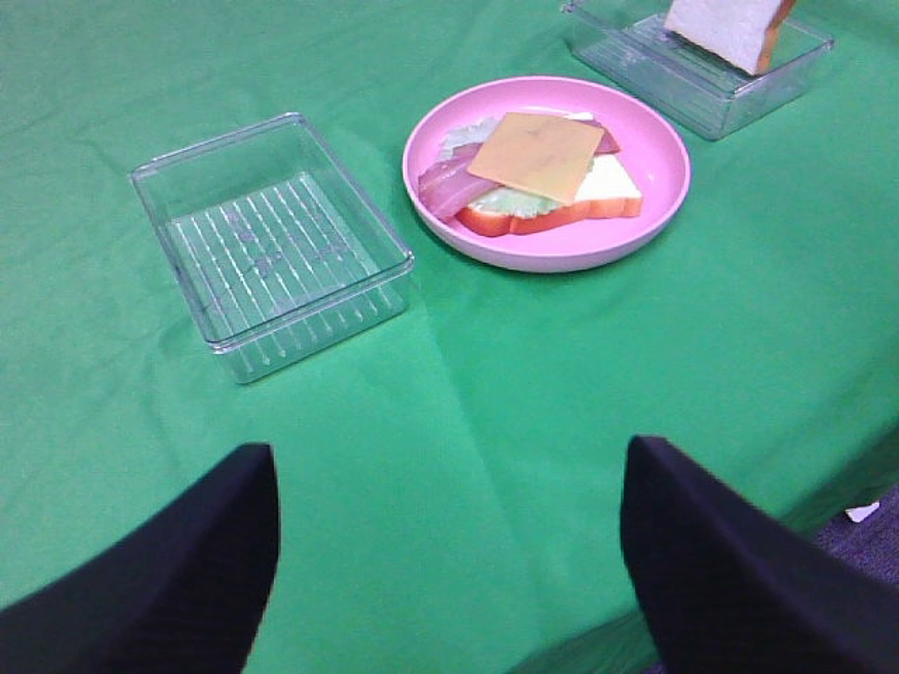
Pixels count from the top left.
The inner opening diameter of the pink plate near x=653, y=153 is 18.7 cm.
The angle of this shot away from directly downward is 38 deg.
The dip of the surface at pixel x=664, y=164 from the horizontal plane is 42 deg.
